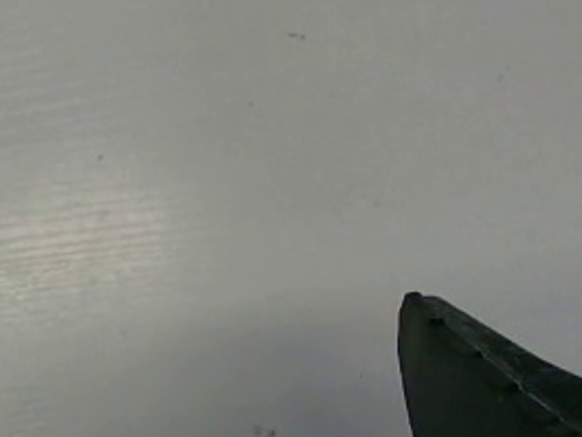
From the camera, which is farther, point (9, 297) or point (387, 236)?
point (387, 236)

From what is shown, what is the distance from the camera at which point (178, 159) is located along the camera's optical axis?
1.117ft

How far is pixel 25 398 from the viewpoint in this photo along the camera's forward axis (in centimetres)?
32.2

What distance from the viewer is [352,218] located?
34.9 centimetres

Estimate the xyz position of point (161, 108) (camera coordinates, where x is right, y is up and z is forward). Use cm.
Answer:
(-5.2, 4.4, 34.1)

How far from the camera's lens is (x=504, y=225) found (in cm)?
35.8

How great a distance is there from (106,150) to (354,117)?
0.330ft

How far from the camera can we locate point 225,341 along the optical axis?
0.34 m

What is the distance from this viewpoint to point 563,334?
14.05 inches

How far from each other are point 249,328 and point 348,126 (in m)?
0.09

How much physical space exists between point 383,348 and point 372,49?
0.12m

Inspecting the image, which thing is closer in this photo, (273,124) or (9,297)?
(9,297)

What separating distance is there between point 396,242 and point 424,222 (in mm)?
14

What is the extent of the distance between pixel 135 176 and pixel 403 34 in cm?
12.4

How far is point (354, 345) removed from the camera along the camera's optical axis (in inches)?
13.53

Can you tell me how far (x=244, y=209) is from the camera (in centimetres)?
34.2

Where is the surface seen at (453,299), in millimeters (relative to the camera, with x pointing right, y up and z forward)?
(64, -32, 352)

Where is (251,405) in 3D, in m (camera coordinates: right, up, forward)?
(-0.016, -0.072, 0.335)

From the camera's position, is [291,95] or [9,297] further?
[291,95]

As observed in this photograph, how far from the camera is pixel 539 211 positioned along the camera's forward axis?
1.183ft

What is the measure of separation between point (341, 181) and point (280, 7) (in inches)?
2.96
